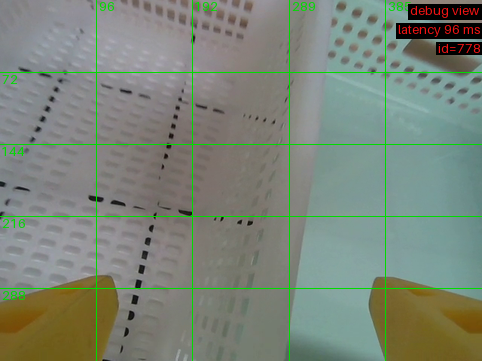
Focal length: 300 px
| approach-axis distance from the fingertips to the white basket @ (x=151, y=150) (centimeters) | 15 |
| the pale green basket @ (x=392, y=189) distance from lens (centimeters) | 27 |
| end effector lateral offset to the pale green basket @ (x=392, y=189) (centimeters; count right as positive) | +14 |
